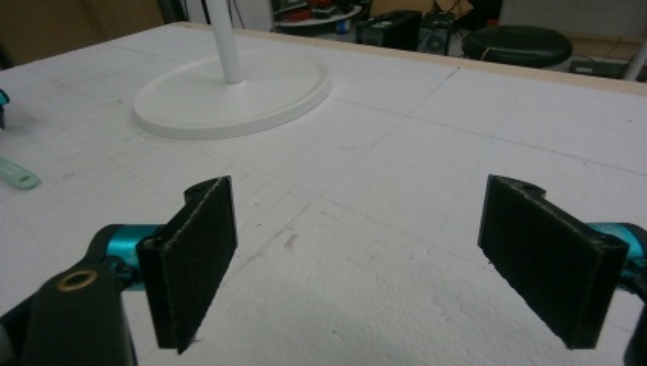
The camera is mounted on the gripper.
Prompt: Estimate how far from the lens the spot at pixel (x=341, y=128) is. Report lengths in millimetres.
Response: Depth: 280 mm.

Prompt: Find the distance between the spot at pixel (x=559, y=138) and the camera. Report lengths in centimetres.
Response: Around 24.3 cm.

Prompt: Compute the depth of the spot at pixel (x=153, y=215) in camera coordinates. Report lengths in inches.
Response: It's roughly 8.4 in from the lens.

